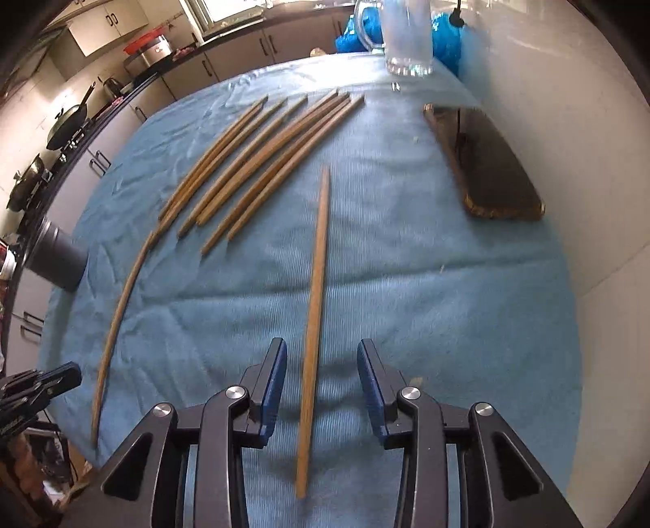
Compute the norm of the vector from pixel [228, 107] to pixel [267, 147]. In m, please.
Pixel [228, 107] and pixel [267, 147] are 0.193 metres apart.
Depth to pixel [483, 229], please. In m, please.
In this image, the depth of pixel [483, 229] is roughly 0.152 metres.
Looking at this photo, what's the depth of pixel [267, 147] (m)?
Pixel [267, 147] lies at roughly 0.227 metres from the camera.
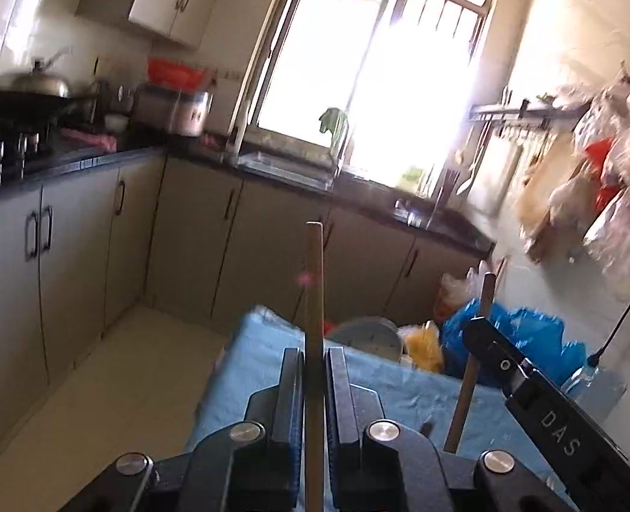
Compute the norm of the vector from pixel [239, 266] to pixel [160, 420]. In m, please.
Pixel [239, 266] and pixel [160, 420] are 0.735 metres apart.
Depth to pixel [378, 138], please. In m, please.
In this image, the depth of pixel [378, 138] is roughly 1.971 metres.
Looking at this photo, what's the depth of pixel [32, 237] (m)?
Pixel [32, 237] lies at roughly 0.734 metres from the camera.
